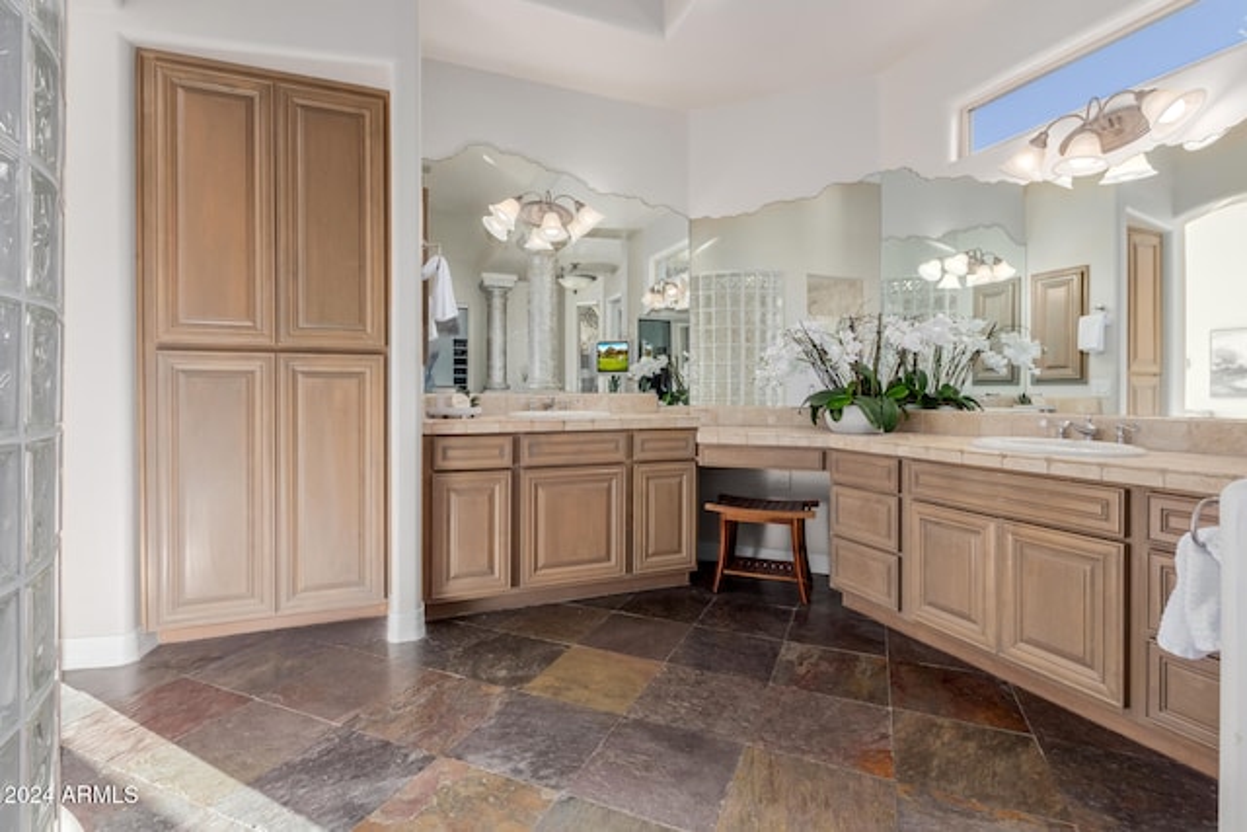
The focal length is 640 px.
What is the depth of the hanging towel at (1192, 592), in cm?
127.9
